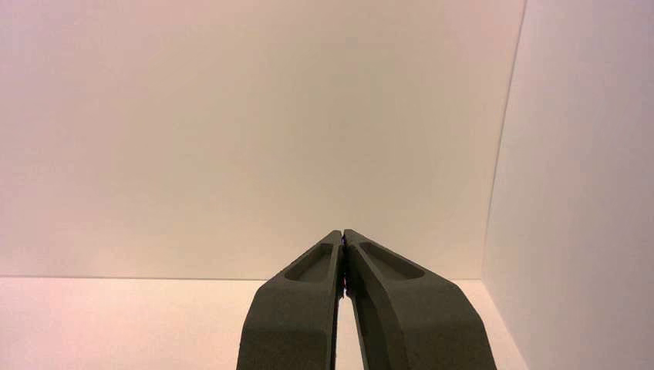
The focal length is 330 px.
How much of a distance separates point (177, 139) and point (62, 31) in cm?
23.9

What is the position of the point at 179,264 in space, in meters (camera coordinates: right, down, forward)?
(-0.299, 0.164, 0.684)

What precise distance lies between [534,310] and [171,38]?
69.1 centimetres

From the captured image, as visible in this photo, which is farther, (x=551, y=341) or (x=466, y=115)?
(x=466, y=115)

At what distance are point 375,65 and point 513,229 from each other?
1.128 feet

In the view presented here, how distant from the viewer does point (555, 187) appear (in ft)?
1.423

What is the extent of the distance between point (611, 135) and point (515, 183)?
173 mm

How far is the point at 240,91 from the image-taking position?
53.5cm

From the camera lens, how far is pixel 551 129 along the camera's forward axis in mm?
439

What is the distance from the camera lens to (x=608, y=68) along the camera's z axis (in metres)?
0.353

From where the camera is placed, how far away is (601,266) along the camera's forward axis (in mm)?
368

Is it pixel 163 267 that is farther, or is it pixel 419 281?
pixel 163 267

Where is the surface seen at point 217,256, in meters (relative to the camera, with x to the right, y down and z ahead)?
(-0.213, 0.142, 0.669)

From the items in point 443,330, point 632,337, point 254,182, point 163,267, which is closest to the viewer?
point 443,330

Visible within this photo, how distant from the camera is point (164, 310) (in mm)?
619

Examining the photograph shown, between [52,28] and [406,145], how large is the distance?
1.984 ft

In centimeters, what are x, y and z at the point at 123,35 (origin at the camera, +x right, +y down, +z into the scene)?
(-31.7, -24.2, 51.7)

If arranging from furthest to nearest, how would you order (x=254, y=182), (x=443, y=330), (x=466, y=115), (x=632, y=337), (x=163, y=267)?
(x=163, y=267)
(x=254, y=182)
(x=466, y=115)
(x=632, y=337)
(x=443, y=330)

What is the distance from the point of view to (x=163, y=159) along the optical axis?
59.4 centimetres

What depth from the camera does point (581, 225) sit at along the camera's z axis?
0.393 meters

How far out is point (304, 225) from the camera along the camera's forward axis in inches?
24.65

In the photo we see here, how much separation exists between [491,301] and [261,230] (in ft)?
1.472

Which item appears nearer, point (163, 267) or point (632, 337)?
point (632, 337)
